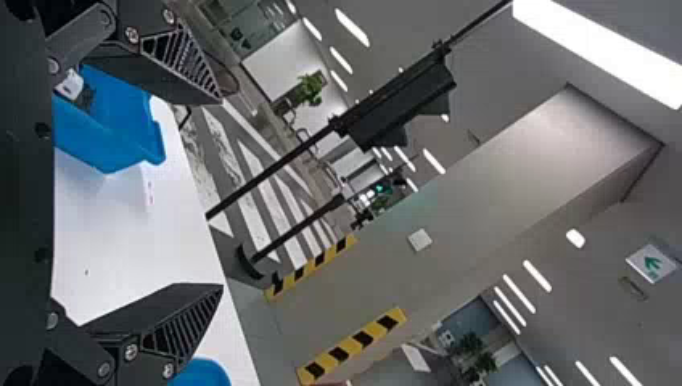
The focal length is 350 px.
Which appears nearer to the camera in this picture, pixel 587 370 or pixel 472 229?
pixel 472 229

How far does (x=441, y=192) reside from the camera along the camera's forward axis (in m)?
2.487

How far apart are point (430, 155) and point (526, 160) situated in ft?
15.853

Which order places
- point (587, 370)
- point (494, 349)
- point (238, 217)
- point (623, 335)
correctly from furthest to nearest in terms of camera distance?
point (494, 349) > point (587, 370) > point (623, 335) > point (238, 217)

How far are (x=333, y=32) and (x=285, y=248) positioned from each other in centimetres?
546.4

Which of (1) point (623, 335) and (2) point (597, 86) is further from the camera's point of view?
(1) point (623, 335)

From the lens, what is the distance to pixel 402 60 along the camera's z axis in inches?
213.47

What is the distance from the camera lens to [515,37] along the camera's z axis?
2.744 meters

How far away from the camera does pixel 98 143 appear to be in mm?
437

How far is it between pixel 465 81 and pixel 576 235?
82.05 inches

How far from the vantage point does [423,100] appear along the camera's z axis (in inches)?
82.44

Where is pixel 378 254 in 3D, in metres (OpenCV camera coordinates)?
(0.226, 0.443, 2.438)

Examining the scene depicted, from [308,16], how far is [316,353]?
266.36 inches

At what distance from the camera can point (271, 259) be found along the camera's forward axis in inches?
124.88

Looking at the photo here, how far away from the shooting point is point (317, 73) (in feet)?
24.531

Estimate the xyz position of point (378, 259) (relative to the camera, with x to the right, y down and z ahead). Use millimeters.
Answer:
(225, 474, 2421)

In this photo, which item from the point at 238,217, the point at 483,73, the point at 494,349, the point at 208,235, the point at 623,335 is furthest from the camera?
the point at 494,349

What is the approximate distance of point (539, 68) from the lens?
8.840 feet

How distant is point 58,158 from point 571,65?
2.836 m

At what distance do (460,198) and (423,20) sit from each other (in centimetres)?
262.8

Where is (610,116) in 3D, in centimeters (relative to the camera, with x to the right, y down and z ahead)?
(174.0, -49.4, 228.0)

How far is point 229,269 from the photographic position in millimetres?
2395

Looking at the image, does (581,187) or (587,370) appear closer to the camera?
(581,187)
